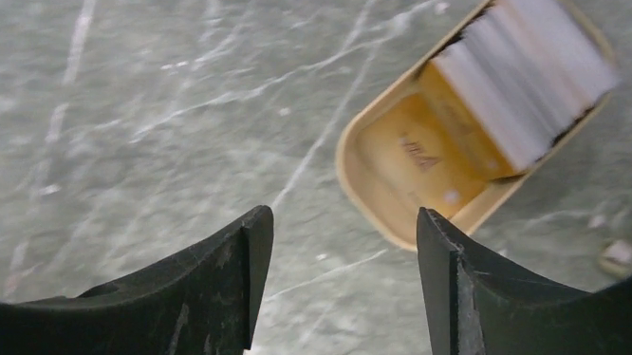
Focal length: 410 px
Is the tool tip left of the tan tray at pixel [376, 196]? Yep
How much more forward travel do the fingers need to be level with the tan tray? 9.2 cm
